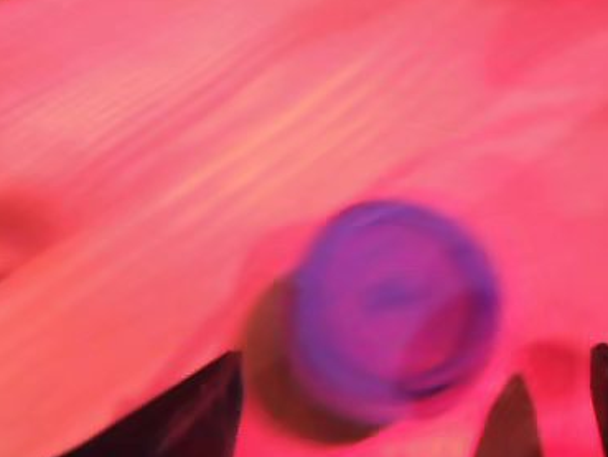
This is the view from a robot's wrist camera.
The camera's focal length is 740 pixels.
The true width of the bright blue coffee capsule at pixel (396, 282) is 3.1 cm.
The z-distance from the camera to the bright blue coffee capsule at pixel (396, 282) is 11.5 cm.
